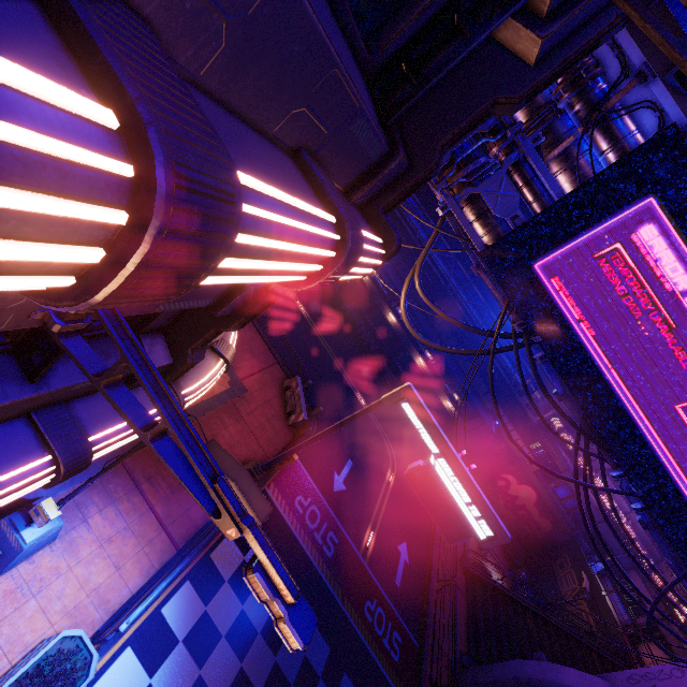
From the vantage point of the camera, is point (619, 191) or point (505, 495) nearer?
point (619, 191)

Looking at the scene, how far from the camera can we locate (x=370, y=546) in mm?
16797

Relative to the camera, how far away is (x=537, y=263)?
8.87 m

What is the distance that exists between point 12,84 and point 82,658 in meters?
9.64

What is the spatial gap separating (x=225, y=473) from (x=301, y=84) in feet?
14.7

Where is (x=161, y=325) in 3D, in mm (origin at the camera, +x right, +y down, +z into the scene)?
(-2942, -286, 5555)

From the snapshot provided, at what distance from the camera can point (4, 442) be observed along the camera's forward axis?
4105 mm

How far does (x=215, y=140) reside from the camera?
1.27 metres

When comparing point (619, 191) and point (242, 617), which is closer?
point (619, 191)

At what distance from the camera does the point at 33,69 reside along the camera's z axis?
827 mm

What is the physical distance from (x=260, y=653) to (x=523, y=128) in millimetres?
16806

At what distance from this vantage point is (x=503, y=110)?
3.88m

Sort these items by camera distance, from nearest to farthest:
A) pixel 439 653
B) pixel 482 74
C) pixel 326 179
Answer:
pixel 326 179 < pixel 482 74 < pixel 439 653

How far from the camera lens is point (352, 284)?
34.8 m

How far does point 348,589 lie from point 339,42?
16.9 metres

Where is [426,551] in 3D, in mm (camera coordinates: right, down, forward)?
(5075, 12670, 20953)

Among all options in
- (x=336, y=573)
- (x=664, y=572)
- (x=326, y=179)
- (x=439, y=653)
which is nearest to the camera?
(x=326, y=179)

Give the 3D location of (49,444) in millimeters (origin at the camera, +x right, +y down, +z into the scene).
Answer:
(-3746, 1294, 4383)

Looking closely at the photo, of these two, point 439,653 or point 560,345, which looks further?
point 439,653

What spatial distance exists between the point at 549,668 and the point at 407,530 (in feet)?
26.5

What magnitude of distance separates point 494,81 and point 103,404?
6676 millimetres

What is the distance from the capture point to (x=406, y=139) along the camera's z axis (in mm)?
4055

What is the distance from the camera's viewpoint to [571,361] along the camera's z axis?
30.2 ft
